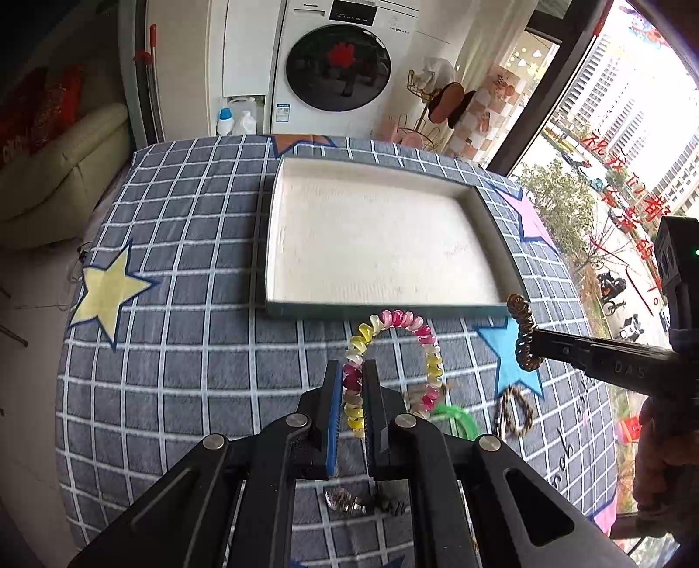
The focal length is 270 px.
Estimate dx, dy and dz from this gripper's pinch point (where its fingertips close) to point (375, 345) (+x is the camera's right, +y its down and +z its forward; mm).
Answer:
(21, 8, 112)

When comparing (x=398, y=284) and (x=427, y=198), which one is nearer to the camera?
(x=398, y=284)

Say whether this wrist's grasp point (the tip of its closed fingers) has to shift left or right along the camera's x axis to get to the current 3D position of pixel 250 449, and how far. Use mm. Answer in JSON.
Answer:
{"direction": "left", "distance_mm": 29}

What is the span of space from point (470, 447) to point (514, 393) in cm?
24.6

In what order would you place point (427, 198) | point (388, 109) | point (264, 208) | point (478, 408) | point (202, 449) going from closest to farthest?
point (202, 449) < point (478, 408) < point (264, 208) < point (427, 198) < point (388, 109)

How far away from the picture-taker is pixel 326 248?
281 mm

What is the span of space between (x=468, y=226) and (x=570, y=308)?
234 mm

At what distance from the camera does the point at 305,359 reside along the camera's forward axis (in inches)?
8.82

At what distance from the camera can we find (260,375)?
0.684 ft

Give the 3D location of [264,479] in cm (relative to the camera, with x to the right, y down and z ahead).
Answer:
(-2.0, 4.1, 4.9)

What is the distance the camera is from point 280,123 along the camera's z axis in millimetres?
1178

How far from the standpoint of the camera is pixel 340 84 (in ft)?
3.273

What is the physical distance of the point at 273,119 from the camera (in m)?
1.151

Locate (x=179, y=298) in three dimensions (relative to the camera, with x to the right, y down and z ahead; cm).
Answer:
(-16.6, 0.0, 22.2)

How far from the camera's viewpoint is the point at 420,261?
0.301 meters

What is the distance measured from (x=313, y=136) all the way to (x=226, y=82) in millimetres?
1097

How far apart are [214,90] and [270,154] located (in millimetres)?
951

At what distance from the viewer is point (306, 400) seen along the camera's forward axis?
90mm

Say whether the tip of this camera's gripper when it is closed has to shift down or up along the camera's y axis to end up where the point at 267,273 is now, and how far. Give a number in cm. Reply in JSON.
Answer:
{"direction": "up", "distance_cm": 5.6}

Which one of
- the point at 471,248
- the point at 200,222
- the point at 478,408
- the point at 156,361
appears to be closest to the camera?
the point at 156,361

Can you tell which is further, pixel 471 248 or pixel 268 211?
pixel 471 248

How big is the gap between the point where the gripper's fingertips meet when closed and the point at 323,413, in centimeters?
5.3

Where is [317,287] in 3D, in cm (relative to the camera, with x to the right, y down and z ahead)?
(-3.3, -1.1, 25.7)

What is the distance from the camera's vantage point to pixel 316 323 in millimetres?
243

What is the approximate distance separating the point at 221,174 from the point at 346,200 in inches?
7.03

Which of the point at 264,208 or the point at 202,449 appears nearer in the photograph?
the point at 202,449

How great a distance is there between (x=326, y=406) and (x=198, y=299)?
0.201 meters
